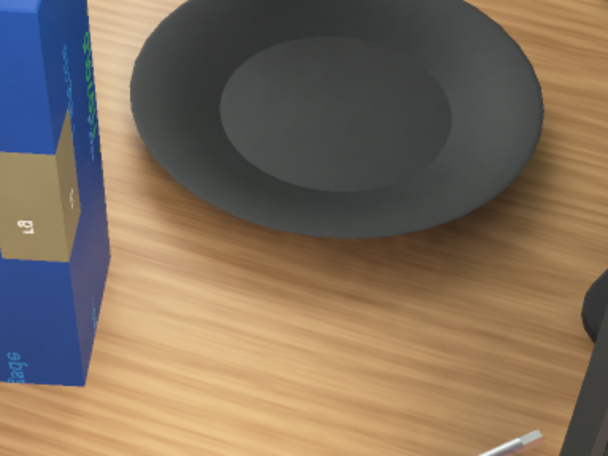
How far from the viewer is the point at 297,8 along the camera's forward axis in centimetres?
71.1

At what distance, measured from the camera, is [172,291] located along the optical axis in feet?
1.910

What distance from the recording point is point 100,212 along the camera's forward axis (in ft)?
1.821

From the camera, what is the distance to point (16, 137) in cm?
44.0

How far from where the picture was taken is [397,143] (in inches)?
25.56
